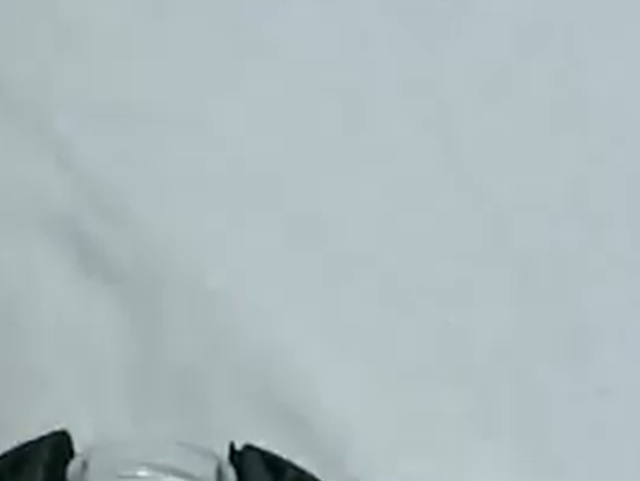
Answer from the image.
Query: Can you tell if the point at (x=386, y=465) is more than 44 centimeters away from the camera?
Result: no
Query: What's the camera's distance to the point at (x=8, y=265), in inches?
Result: 7.9 inches
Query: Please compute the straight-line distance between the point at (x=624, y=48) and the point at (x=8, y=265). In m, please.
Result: 0.125 meters
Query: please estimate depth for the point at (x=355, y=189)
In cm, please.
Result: 21.0 centimeters
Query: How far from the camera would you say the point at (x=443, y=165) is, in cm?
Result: 21.3 centimeters
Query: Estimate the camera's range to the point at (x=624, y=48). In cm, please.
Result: 22.1 centimeters
